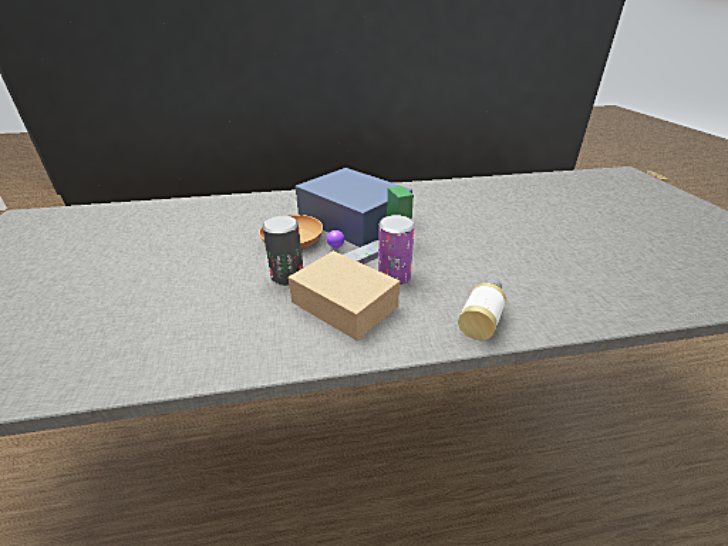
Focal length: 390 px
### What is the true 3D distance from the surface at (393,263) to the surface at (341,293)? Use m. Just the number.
0.14

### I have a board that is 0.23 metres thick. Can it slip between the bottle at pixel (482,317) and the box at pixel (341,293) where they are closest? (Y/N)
N

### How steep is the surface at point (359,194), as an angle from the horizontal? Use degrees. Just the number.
0

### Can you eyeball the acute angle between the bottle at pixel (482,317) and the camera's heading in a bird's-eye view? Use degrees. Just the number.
28

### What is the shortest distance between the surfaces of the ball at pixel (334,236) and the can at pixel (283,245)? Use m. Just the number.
0.10

